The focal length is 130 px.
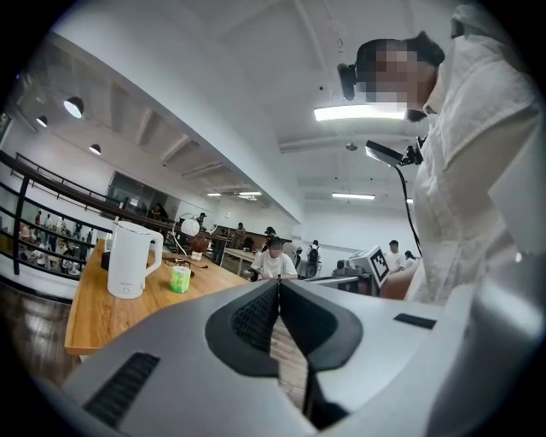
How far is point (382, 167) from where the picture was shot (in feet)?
8.892

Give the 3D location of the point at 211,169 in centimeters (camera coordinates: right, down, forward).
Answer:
(-270.6, -206.7, 498.4)

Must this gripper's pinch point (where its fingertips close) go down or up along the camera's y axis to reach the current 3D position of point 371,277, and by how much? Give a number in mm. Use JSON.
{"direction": "down", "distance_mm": 57}

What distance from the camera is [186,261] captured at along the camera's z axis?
0.857 m

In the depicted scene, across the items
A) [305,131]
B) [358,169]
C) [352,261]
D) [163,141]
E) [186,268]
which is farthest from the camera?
[163,141]

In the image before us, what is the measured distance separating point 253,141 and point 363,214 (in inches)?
172.64

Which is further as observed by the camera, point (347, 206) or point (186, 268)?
point (347, 206)

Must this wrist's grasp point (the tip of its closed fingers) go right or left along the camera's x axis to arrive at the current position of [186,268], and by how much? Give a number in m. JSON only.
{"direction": "left", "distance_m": 0.454}

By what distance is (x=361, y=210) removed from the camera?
4295 mm

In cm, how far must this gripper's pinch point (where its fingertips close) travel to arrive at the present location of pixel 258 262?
173.3

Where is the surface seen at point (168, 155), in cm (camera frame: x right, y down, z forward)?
(-444.6, -260.5, 418.7)

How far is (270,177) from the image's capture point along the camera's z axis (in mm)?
2907

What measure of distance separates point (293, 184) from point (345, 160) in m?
1.767

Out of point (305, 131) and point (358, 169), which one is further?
point (358, 169)

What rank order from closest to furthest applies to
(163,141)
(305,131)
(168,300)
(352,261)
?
(352,261) → (168,300) → (305,131) → (163,141)

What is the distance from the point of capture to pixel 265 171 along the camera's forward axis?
9.006ft

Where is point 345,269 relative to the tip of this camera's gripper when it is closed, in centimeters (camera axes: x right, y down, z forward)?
(13.8, 5.4, 12.7)

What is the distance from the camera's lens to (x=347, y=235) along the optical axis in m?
4.250

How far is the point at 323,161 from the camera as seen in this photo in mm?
3276

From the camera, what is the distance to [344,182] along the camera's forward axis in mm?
3800

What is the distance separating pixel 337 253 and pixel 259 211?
12.578ft

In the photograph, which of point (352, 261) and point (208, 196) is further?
point (208, 196)

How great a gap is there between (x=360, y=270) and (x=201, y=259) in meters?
1.362

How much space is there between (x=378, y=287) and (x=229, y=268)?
4.249 m

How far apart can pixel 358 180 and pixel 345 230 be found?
181.1 cm

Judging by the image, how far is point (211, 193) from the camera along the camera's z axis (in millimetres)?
6633

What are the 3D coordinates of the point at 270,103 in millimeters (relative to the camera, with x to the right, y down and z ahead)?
(-92, -2314, 2104)
